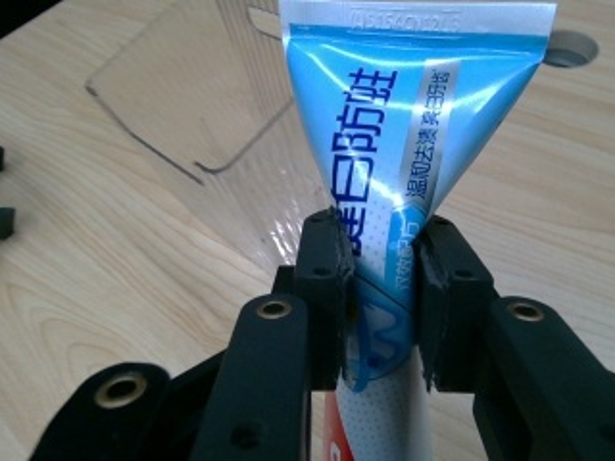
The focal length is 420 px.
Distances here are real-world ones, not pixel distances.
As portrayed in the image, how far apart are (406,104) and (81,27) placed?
515 millimetres

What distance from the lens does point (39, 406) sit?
0.238 meters

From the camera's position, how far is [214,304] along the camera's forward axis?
0.250 metres

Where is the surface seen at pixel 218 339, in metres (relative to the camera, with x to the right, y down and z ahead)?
(-0.049, 0.060, 0.237)

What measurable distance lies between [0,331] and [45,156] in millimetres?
155

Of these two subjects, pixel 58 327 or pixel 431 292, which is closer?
pixel 431 292

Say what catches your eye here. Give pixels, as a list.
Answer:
- clear plastic box [214,106]

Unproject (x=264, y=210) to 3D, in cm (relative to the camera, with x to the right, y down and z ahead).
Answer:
(-1.9, -0.9, 19.4)

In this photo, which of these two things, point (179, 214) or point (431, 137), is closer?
point (431, 137)

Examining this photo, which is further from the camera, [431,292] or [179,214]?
[179,214]

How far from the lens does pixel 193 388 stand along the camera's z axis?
6.6 cm

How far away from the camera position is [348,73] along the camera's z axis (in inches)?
3.36

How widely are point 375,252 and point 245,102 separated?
0.711ft

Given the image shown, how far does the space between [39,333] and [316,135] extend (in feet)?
0.830

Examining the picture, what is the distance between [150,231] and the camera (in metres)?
0.291

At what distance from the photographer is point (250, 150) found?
6.49 inches

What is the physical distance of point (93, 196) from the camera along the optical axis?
1.057ft

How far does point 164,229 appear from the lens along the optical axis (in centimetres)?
28.9
